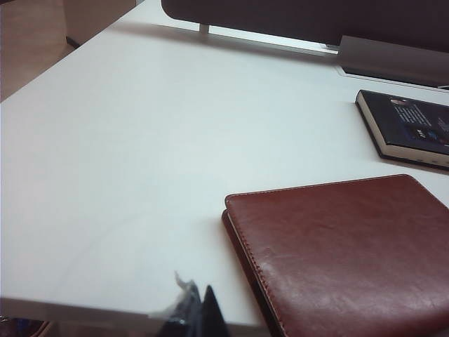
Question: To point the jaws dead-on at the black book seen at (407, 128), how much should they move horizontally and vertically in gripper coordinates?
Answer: 252 mm to the right, then 86 mm down

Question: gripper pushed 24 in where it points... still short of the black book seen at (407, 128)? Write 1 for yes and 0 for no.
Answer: 0

